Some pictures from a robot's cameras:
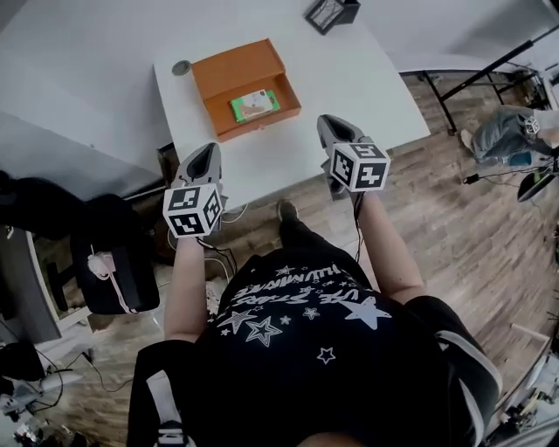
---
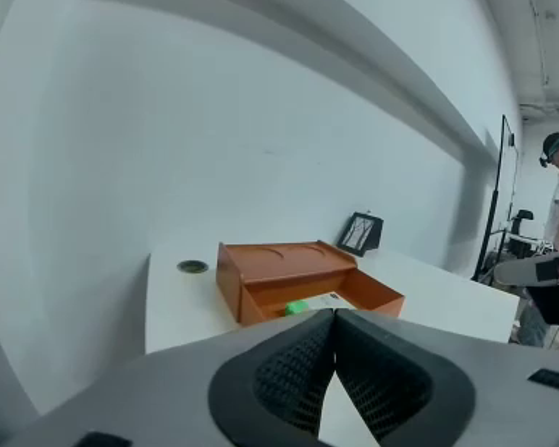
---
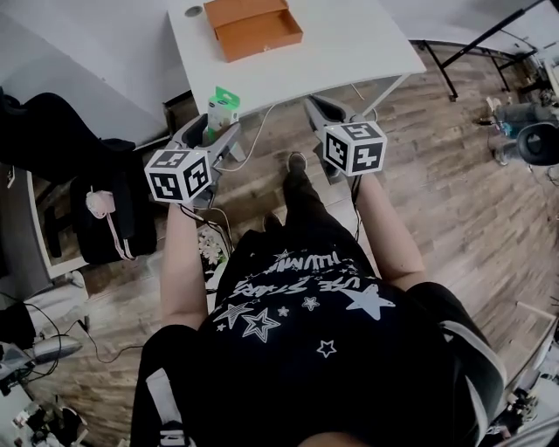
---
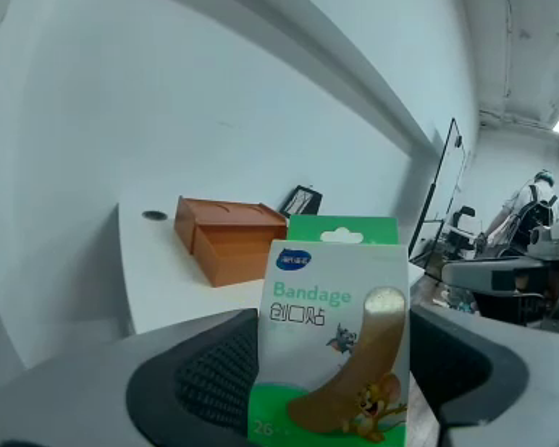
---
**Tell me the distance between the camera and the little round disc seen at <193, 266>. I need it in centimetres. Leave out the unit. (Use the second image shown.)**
53.0

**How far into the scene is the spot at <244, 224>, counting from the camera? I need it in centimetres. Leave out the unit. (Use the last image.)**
54.3

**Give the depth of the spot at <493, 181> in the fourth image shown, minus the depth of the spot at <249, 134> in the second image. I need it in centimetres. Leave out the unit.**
291.9

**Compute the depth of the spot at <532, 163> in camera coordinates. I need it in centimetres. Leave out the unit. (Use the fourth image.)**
264.5

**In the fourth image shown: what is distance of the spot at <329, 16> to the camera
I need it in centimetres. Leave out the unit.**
56.8

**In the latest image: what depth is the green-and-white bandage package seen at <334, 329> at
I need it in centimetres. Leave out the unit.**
8.8

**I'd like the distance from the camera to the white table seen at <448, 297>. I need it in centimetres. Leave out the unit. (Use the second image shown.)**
44.4

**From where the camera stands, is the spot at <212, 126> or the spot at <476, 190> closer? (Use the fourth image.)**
spot at <212, 126>

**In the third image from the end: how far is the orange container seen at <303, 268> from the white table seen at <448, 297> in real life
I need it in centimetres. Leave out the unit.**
39.6

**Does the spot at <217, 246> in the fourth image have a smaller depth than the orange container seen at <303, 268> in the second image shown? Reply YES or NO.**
NO.

